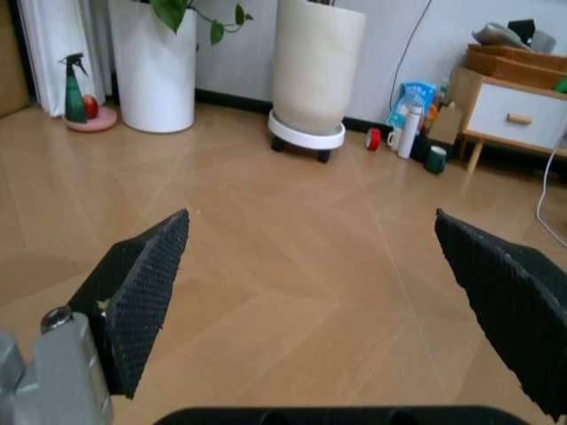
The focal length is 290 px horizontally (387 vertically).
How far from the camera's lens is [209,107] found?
1.751 metres

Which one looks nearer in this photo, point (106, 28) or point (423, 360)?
point (423, 360)

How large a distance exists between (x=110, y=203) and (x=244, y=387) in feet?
2.148

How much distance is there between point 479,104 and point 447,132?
0.167 m

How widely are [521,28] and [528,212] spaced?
0.668 m

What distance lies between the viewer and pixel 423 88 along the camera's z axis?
1.621 metres

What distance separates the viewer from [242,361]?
0.601 metres

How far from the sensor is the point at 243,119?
66.20 inches

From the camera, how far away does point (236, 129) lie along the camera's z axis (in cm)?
155.5

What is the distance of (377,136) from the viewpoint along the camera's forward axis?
5.202 feet

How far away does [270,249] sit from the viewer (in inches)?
34.48

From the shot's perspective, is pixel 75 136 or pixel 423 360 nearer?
pixel 423 360

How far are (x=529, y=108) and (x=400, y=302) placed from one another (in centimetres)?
124.6

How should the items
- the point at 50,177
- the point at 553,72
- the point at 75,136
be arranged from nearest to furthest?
the point at 50,177
the point at 75,136
the point at 553,72

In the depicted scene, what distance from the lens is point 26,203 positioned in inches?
33.74

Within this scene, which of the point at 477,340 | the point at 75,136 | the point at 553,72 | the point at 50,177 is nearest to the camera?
the point at 477,340

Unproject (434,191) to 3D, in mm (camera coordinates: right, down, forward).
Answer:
(725, -84, 1352)

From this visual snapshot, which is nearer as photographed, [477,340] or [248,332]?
[248,332]

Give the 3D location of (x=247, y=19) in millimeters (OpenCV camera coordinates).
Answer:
(-153, -676, 1316)

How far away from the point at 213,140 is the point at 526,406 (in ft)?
4.285

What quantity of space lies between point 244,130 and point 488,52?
1278 mm

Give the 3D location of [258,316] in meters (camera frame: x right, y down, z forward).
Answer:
(-0.054, 0.182, 0.690)

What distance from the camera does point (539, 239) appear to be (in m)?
1.170
